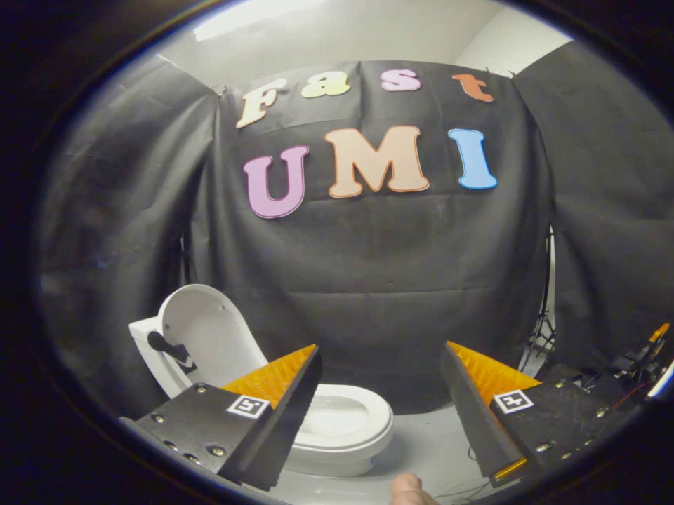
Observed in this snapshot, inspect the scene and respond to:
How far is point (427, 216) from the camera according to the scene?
29.60 inches

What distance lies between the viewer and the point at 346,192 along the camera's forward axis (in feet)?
2.67

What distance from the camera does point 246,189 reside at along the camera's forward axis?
0.95 m

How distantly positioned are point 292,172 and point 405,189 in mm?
454

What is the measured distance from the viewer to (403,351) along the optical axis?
742 mm

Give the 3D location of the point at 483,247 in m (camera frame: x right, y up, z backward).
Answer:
(0.509, 0.026, -0.691)

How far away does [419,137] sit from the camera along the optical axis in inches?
29.73

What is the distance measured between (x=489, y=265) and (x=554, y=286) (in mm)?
466

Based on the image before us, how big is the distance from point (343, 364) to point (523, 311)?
78.7cm

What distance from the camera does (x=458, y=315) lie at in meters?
0.70

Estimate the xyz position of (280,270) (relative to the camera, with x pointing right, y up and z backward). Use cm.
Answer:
(-22.3, -7.7, -88.1)

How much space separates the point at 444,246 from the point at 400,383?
0.64 m

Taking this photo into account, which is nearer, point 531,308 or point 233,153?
point 531,308

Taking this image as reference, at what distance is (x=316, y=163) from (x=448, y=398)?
4.082 feet

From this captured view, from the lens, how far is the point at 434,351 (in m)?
0.72

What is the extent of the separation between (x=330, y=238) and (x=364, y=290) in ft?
0.81

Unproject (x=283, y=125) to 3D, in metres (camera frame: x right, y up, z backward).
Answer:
(-0.275, 0.658, -0.890)

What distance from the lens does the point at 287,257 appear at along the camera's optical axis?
87.6cm

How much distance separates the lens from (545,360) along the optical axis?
642mm

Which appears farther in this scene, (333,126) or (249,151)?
(249,151)

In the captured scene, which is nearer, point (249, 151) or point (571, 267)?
point (571, 267)
